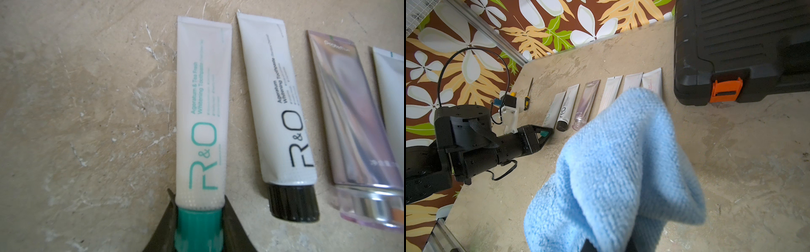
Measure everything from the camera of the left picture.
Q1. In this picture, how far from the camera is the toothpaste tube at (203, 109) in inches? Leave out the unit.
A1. 3.6

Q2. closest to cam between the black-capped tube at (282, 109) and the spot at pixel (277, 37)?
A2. black-capped tube at (282, 109)

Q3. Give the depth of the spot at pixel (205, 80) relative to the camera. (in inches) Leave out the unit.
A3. 4.0

